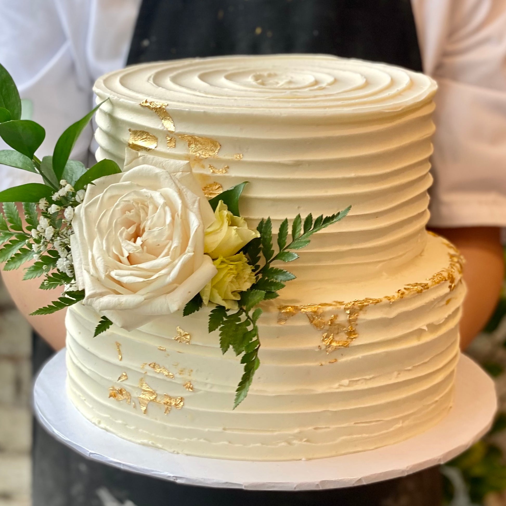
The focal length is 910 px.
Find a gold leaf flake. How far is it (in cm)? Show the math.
Position in the image: (201, 146)
Endpoints: (177, 136), (217, 151)
Span in the image = √((217 − 177)² + (151 − 136)²) = 43 px
Physical span ≈ 2.6 cm
Distance = focal length × physical span ÷ span in the image = 910 × 2.6 ÷ 43 = 55.0 cm
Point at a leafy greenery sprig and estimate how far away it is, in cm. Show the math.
Position in the image: (263, 284)
Endpoints: (234, 407), (285, 218)
Span in the image = √((285 − 234)² + (407 − 218)²) = 196 px
Physical span ≈ 11.3 cm
Distance = focal length × physical span ÷ span in the image = 910 × 11.3 ÷ 196 = 52.5 cm
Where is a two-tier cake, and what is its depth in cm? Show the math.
Position in the image: (340, 291)
Endpoints: (276, 458), (300, 54)
Span in the image = √((300 − 276)² + (458 − 54)²) = 405 px
Physical span ≈ 25.1 cm
Distance = focal length × physical span ÷ span in the image = 910 × 25.1 ÷ 405 = 56.4 cm
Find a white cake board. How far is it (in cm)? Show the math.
Position in the image: (274, 474)
Endpoints: (41, 421), (473, 442)
Span in the image = √((473 − 41)² + (442 − 421)²) = 433 px
Physical span ≈ 27.3 cm
Distance = focal length × physical span ÷ span in the image = 910 × 27.3 ÷ 433 = 57.4 cm
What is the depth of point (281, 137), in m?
0.541
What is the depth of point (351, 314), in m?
0.554
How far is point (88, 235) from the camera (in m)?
0.512
